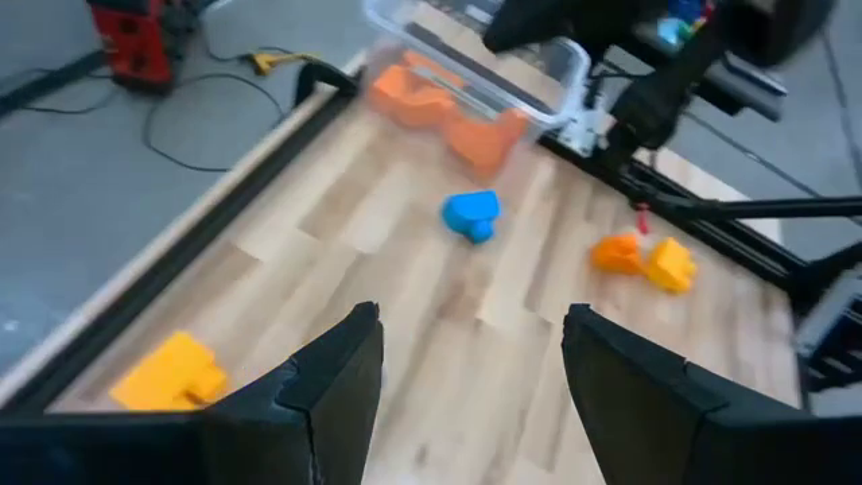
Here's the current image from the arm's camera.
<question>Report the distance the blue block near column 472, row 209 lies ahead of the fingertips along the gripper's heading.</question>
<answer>The blue block near column 472, row 209: 41 cm.</answer>
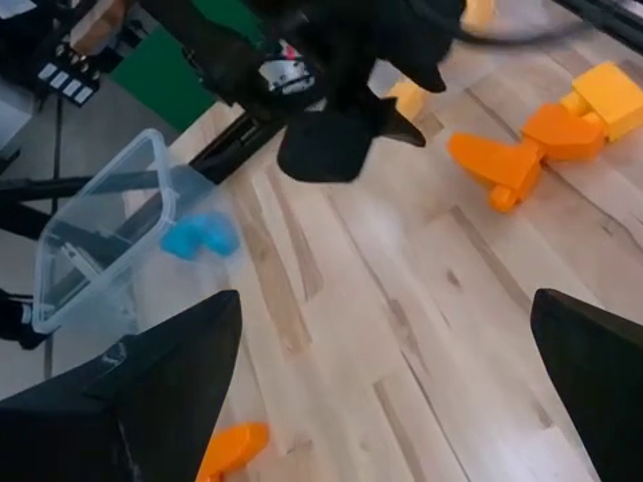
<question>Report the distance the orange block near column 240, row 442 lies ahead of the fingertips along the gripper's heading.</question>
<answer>The orange block near column 240, row 442: 26 cm.</answer>
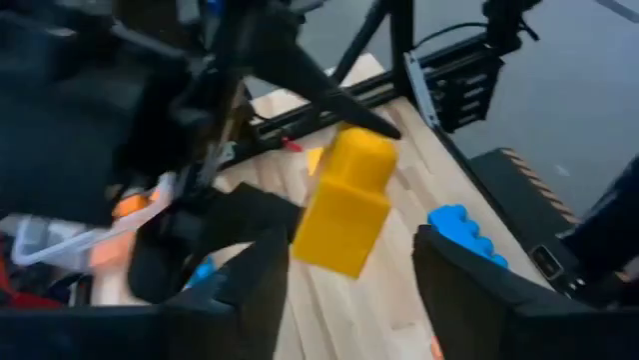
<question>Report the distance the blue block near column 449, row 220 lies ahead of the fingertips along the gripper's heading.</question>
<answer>The blue block near column 449, row 220: 36 cm.</answer>
